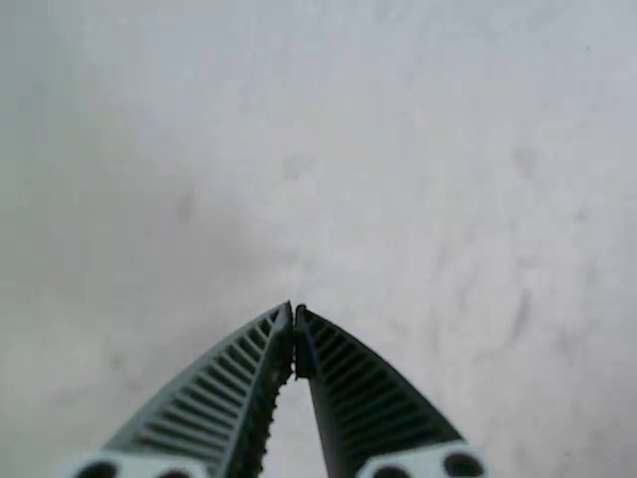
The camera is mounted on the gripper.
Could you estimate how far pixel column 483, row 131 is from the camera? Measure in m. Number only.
0.156
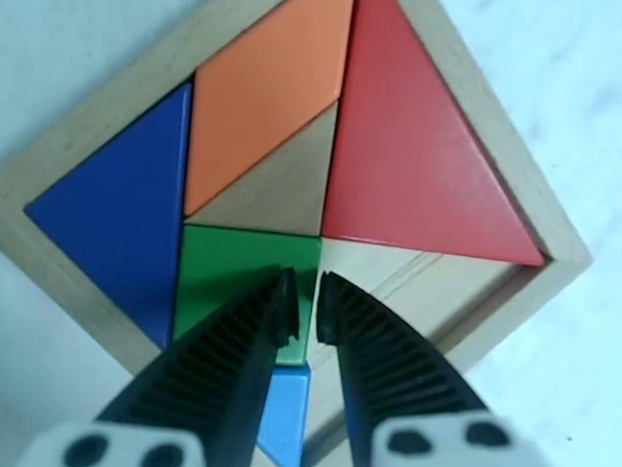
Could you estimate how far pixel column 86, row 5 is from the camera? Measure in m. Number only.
0.115
